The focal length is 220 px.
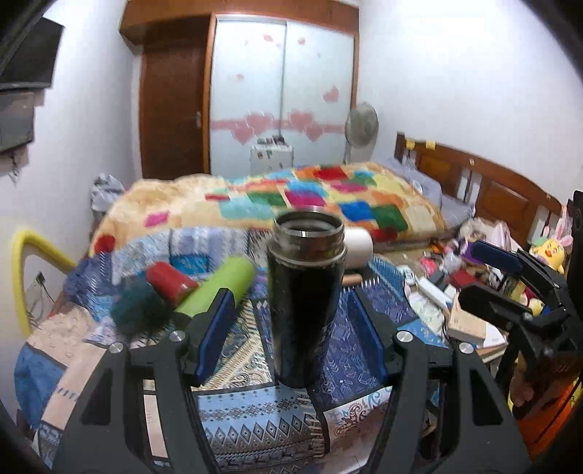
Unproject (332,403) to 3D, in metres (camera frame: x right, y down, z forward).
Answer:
(0.048, 0.199, 0.207)

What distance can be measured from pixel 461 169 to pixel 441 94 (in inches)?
21.80

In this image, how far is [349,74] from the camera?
191.4 centimetres

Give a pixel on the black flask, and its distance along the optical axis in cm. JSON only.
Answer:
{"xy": [306, 310], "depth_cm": 16.8}

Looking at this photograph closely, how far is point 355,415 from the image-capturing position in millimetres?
192

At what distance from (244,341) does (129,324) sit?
0.589ft

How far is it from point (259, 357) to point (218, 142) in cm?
209.4

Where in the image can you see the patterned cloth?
(255,427)

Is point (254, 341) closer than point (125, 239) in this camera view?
Yes

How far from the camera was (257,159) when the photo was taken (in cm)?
178.4

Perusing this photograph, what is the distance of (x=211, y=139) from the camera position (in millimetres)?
1914

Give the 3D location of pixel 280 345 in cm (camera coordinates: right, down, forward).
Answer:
(-1.2, 10.7, 19.9)

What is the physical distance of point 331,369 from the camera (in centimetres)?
25.3

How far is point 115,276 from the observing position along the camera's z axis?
52.7cm

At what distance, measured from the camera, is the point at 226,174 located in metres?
2.11

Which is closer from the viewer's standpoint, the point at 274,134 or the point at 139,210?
the point at 139,210

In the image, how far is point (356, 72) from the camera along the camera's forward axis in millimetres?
1891

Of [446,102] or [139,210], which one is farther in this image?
[446,102]

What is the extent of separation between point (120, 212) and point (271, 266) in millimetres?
775
